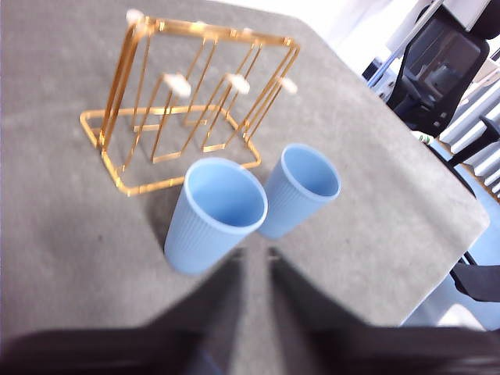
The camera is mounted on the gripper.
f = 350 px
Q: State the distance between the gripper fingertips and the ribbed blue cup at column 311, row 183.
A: 34.0 cm
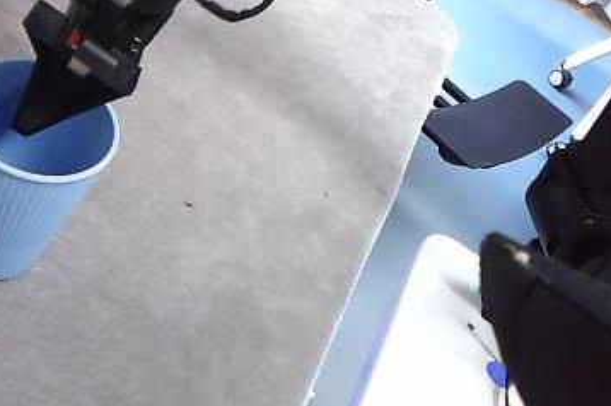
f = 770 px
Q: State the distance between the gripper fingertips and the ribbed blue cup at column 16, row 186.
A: 26.1 cm
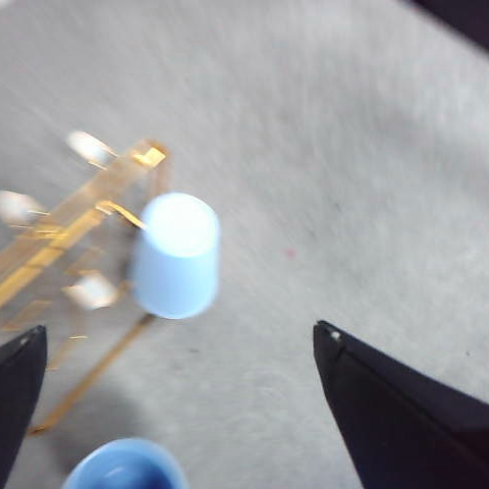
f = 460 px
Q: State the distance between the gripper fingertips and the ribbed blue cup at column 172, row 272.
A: 23.1 cm
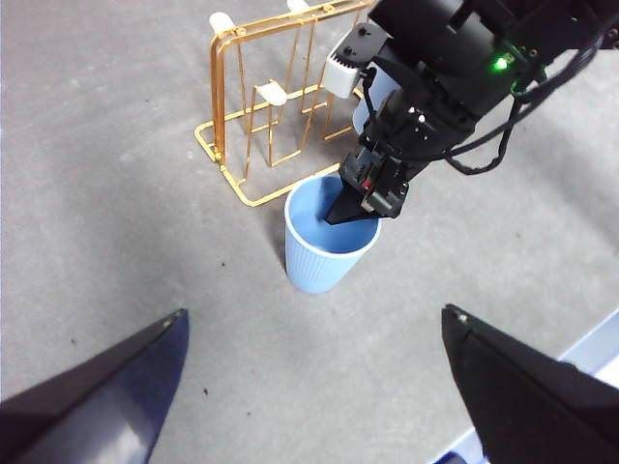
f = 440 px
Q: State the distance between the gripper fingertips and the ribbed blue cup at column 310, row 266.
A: 25.5 cm
